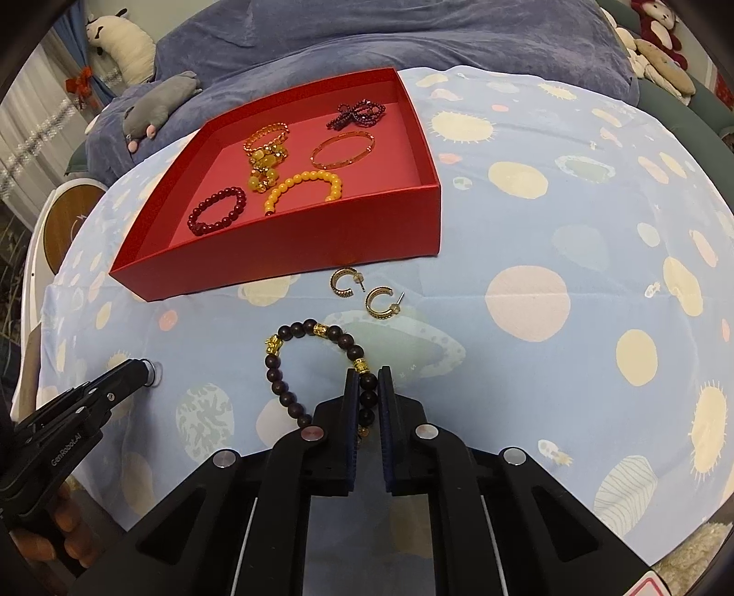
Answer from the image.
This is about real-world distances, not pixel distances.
Operator: What distance separates the spot at pixel (278, 424) from the spot at pixel (409, 393)?
Robot: 68 mm
Operator: Which one is farther, camera-wise: the spot at pixel (223, 84) or the spot at pixel (550, 306)?
Robot: The spot at pixel (223, 84)
Operator: From where this photo was taken, how far away is the spot at pixel (603, 232)?
Robot: 142 mm
Operator: Report the depth value at the spot at pixel (385, 228).
Robot: 136 mm
Operator: For this image, determine the depth of the spot at pixel (471, 394).
Robot: 121 mm
Operator: What distance is the spot at pixel (278, 424) from the camera at?
Robot: 131 mm
